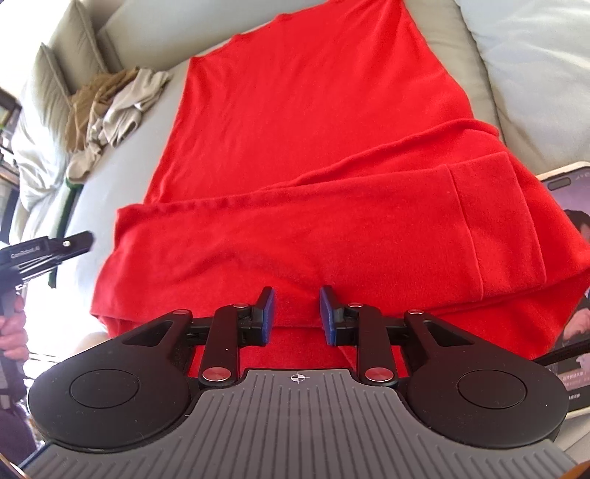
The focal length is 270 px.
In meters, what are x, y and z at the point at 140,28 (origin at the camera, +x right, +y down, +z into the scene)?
(-0.422, -0.538, 0.463)

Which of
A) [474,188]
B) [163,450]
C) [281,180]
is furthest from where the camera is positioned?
[281,180]

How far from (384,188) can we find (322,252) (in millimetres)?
58

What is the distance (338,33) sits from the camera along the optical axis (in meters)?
0.291

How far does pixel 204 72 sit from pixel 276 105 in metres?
0.229

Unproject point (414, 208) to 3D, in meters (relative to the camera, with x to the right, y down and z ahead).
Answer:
(0.069, -0.016, 0.160)

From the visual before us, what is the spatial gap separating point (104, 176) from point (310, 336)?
0.522 m

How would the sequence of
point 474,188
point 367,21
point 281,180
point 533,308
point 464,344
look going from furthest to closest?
1. point 367,21
2. point 281,180
3. point 474,188
4. point 533,308
5. point 464,344

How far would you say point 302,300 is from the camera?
169 millimetres

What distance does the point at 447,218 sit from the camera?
0.490ft

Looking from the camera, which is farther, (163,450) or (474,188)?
(474,188)

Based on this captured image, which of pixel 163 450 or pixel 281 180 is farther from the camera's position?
pixel 281 180

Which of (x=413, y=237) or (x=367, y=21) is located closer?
(x=413, y=237)

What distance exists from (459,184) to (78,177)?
734mm

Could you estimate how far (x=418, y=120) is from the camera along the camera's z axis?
199 mm

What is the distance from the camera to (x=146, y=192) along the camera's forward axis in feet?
1.080

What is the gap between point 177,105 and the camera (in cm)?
39.7

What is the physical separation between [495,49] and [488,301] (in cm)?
25.6

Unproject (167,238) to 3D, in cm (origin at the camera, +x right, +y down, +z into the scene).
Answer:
(-13.1, 0.4, 24.2)

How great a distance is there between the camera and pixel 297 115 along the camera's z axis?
263 mm

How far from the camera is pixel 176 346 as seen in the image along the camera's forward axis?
2.74 inches

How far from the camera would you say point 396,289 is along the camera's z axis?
15.0 centimetres

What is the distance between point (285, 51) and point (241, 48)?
112 mm
